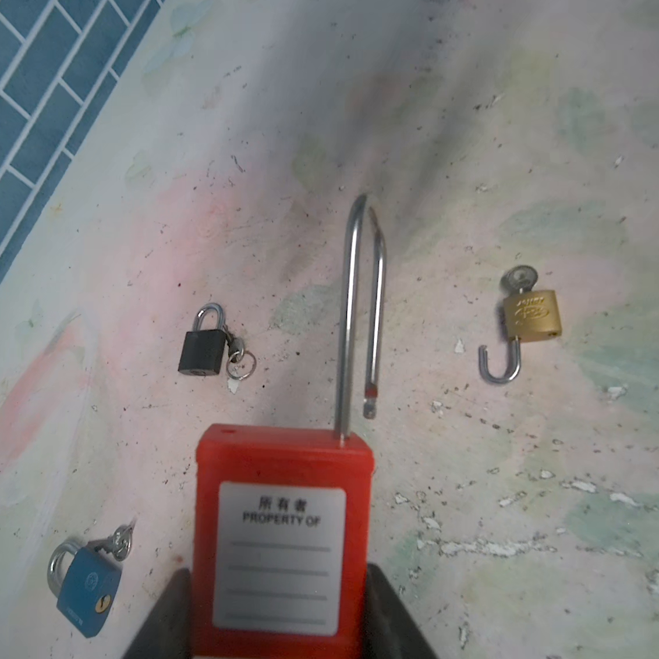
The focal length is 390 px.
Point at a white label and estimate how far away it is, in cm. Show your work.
Pixel: (279, 553)
Opposite edges: (275, 631), (283, 486)
Size in the image = √((283 − 275)² + (631 − 486)²) = 145 px
Physical size ≈ 2.9 cm
Depth = focal length × physical size ÷ size in the image = 390 × 2.9 ÷ 145 = 7.8 cm
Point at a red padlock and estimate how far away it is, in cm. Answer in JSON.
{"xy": [283, 483], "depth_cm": 8.2}
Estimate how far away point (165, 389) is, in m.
0.290
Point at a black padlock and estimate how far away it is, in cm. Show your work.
Pixel: (205, 343)
Opposite edges: (195, 374), (218, 305)
Size in the image = √((218 − 195)² + (374 − 305)²) = 73 px
Physical size ≈ 5.5 cm
Depth = focal length × physical size ÷ size in the image = 390 × 5.5 ÷ 73 = 29.4 cm
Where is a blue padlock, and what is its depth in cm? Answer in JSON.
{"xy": [85, 590], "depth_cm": 24.6}
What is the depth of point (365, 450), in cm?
8.4
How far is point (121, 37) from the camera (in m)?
0.539
